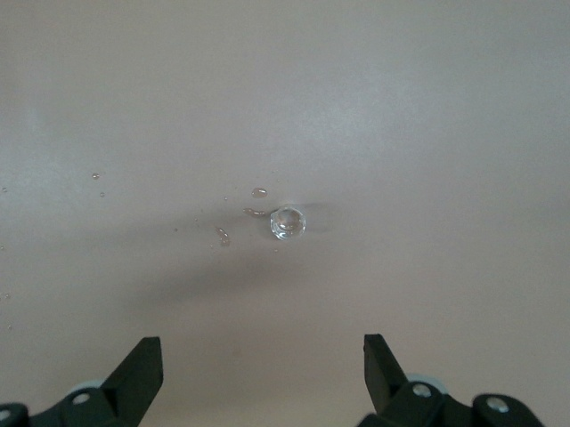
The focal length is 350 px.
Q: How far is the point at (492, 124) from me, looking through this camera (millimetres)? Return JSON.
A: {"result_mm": 538}
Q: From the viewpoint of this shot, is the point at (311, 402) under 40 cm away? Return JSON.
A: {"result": false}
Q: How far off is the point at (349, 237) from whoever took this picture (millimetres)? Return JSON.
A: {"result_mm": 567}
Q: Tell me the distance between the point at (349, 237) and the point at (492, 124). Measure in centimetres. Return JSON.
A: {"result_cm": 28.6}
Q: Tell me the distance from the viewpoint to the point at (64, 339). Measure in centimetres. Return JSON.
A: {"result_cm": 59.8}
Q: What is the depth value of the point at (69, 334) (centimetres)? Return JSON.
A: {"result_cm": 59.6}
